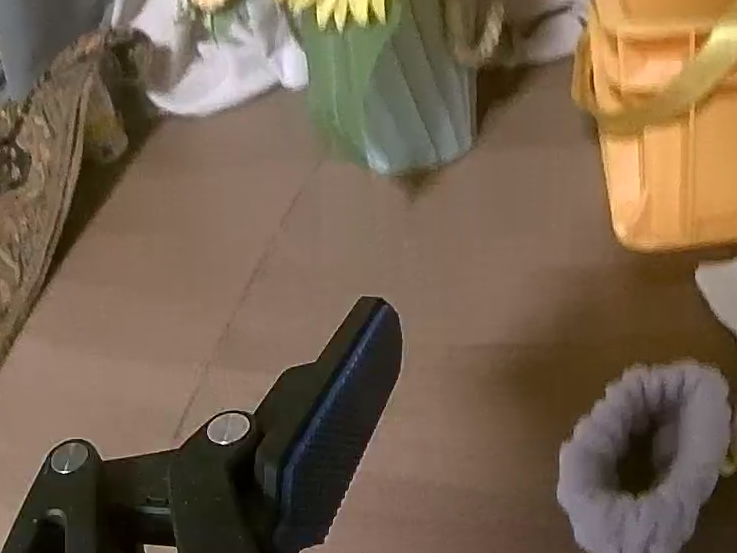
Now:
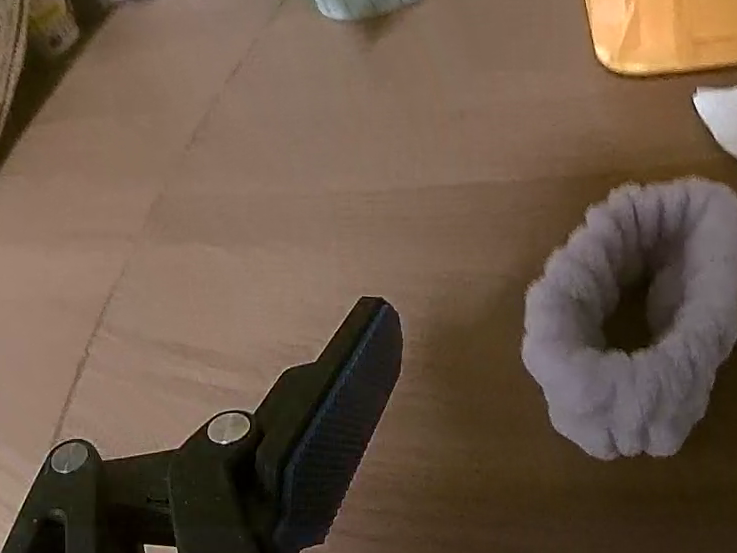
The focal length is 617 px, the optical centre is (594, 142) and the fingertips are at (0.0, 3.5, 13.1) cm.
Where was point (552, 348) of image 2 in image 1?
[578, 490]
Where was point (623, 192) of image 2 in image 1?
[634, 372]
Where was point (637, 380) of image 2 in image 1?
[640, 512]
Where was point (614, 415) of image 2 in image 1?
[623, 537]
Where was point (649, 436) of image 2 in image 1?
[649, 551]
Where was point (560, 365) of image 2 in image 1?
[584, 502]
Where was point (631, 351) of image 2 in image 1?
[636, 493]
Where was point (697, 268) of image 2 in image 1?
[687, 432]
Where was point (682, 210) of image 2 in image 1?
[678, 389]
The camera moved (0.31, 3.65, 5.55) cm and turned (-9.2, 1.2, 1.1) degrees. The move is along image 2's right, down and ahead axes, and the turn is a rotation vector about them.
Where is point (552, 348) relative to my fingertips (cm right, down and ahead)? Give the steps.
Same point in image 1: (578, 490)
Lens distortion: too large to triangulate
Depth by eye ≈ 14.7 cm
Right of the camera ≈ -1.0 cm
Down from the camera ≈ 5.1 cm
Offset = (right, down, depth) − fingertips = (-1.0, 5.1, 14.7) − (0.0, 3.5, 13.1) = (-1.0, 1.6, 1.6) cm
Between the fingers? no
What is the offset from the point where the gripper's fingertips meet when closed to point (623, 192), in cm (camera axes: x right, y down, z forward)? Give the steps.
Same point in image 1: (634, 372)
Lens distortion: too large to triangulate
Depth by eye ≈ 18.1 cm
Right of the camera = (x − centre x) × depth ÷ focal length = (623 − 594) × 18.1 ÷ 617 = 0.9 cm
Down from the camera = (y − centre y) × depth ÷ focal length = (192 − 142) × 18.1 ÷ 617 = 1.5 cm
Offset = (right, down, depth) − fingertips = (0.9, 1.5, 18.1) − (0.0, 3.5, 13.1) = (0.9, -2.0, 5.0) cm
Between the fingers? no
